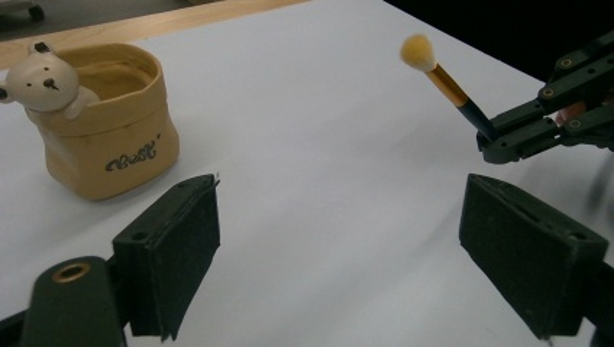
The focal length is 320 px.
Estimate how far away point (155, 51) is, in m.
0.347
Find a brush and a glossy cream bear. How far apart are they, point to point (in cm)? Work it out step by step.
Brush: pixel (443, 77), depth ≈ 14.4 cm
Glossy cream bear: pixel (41, 77), depth ≈ 14.6 cm
Offset across the image ≈ 18.8 cm
Depth offset = 14.6 − 14.4 = 0.2 cm
Straight-line distance = √(offset across the image² + depth offset²) = √(18.8² + 0.2²) = 18.8 cm
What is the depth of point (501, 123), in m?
0.197
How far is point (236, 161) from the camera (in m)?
0.260
